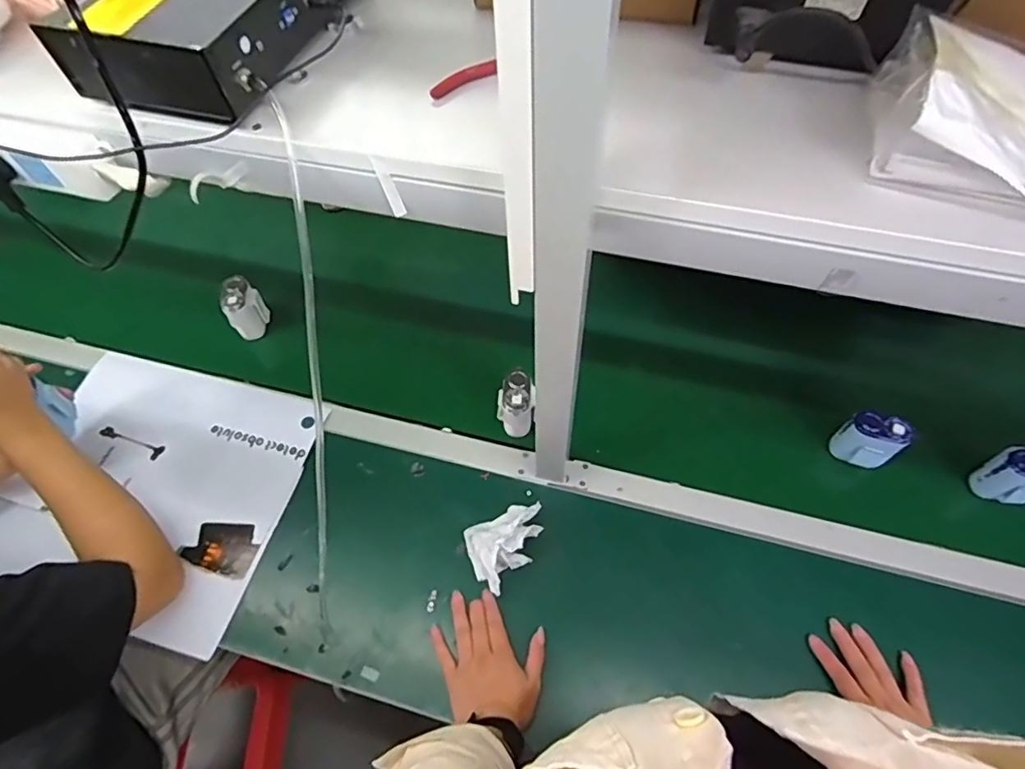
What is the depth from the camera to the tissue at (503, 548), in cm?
69.2
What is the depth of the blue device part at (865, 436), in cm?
74.4
